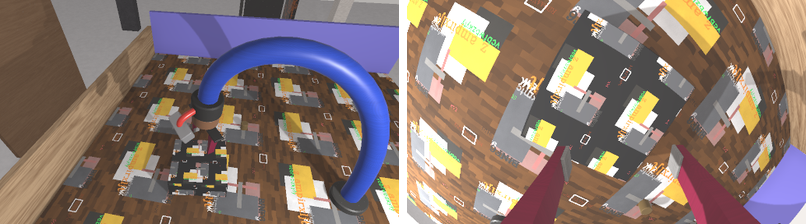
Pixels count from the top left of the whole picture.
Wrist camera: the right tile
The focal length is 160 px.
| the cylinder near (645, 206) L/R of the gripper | right |
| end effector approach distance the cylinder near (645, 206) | 12.0 cm |
